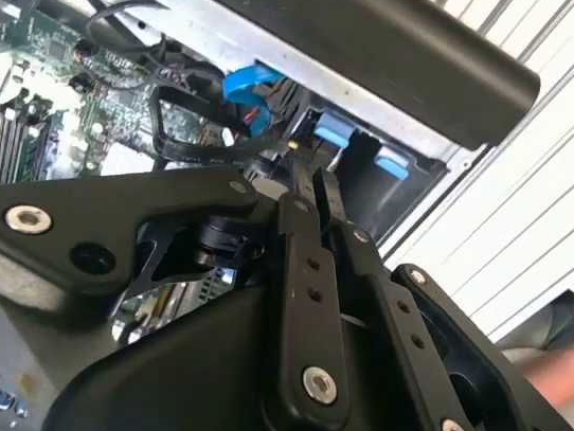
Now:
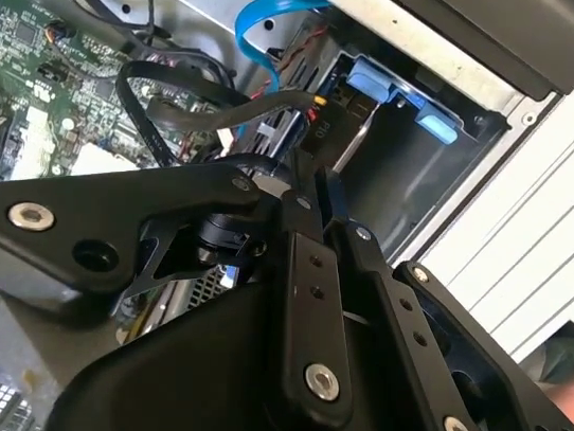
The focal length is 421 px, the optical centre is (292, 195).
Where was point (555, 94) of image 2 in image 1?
[486, 145]
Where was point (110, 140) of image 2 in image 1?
[134, 140]
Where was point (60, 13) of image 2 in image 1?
[85, 32]
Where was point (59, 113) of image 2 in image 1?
[89, 118]
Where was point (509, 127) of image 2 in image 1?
[449, 170]
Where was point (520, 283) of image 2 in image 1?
[511, 263]
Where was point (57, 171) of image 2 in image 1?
[91, 165]
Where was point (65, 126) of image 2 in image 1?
[94, 130]
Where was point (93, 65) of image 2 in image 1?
[116, 76]
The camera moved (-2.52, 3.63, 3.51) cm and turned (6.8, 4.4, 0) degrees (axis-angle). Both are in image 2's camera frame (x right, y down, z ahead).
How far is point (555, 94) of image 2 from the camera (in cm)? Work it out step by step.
In image 1: (486, 145)
Lens distortion: small
Corrected for the turn = (486, 145) rotated by (-6.8, -4.4, 0) degrees = (447, 196)
Shift in x = 447 - 555 = -108 px
Pixels from centre = 447 - 292 = 155 px
Depth = (focal length · move right - pixels from centre · move ahead) / shift = (421 · (-2.52) - 155 · 3.51) / (-108) = (-1060.92 - 544.05) / (-108) = -1604.97 / (-108) = 14.9 cm
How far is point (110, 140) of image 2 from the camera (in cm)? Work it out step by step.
In image 1: (134, 140)
Lens distortion: small
Corrected for the turn = (134, 140) rotated by (-6.8, -4.4, 0) degrees = (97, 189)
Shift in y = 189 - 140 = 49 px
Pixels from centre = 189 - 195 = -6 px
Depth = (focal length · move down - pixels from centre · move ahead) / shift = (421 · 3.63 - (-6) · 3.51) / 49 = (1528.23 - (-21.06)) / 49 = 1549.29 / 49 = 31.6 cm
